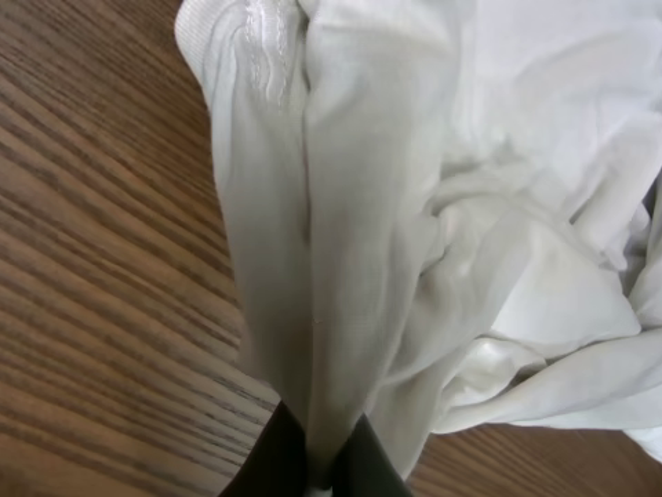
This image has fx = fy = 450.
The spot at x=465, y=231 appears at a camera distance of 17.7 cm.
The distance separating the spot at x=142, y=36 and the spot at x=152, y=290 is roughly 7.8 cm.
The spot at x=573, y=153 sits 19.1 cm from the camera.
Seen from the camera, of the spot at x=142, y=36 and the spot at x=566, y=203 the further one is the spot at x=566, y=203.
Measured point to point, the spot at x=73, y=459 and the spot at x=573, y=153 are 23.5 cm apart.
